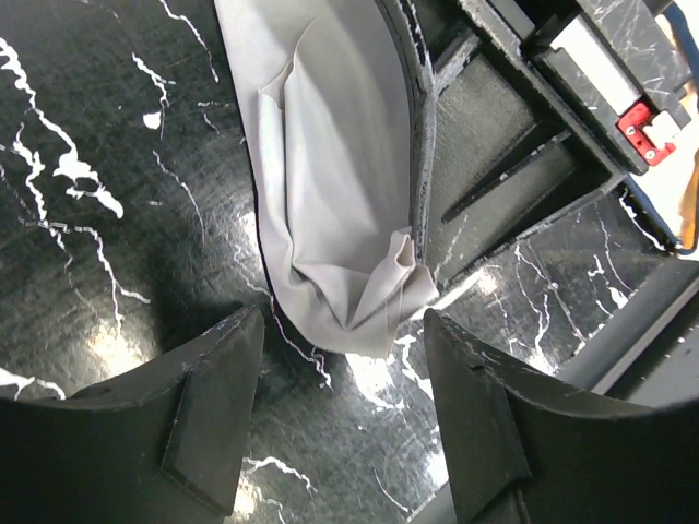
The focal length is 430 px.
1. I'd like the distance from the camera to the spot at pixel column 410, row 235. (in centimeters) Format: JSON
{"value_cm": 15.8}
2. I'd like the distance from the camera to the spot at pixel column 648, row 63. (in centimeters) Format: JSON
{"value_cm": 10.4}
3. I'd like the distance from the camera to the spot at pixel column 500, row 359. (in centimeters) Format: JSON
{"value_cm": 9.9}
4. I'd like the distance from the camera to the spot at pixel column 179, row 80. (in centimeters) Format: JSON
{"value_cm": 15.3}
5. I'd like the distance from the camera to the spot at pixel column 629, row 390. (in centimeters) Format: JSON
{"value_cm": 23.1}
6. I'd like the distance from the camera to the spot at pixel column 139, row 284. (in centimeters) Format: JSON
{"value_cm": 15.1}
